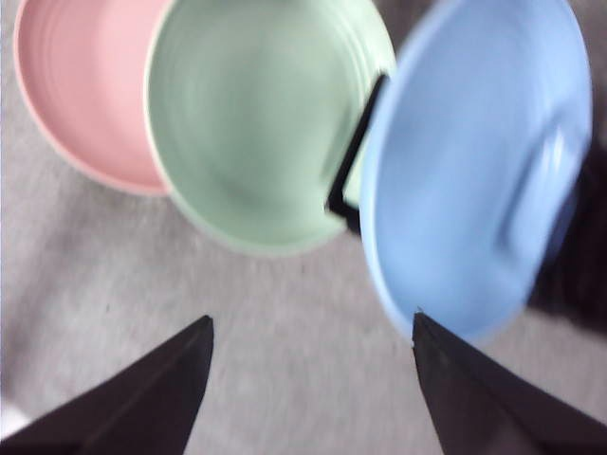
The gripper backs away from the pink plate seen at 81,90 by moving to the right.
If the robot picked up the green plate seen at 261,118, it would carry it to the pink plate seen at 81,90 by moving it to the left in the frame.
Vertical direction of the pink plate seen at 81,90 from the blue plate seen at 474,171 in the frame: up
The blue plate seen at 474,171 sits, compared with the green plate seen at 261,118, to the right in the photo.
